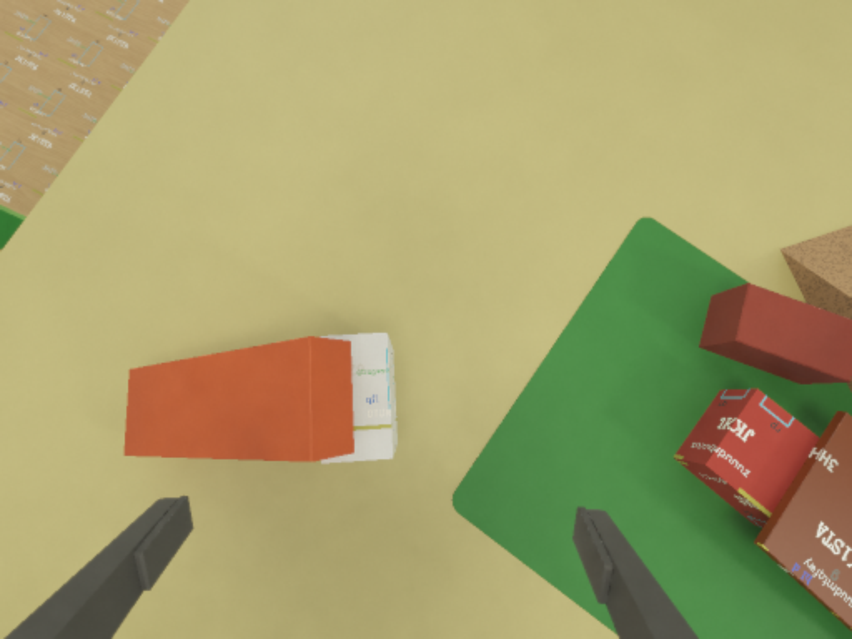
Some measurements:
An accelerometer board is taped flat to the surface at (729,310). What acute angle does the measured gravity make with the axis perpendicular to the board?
90 degrees

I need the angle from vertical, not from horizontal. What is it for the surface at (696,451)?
0 degrees

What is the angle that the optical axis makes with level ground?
79 degrees

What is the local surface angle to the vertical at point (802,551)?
81 degrees

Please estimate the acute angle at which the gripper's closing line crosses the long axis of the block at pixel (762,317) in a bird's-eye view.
19 degrees

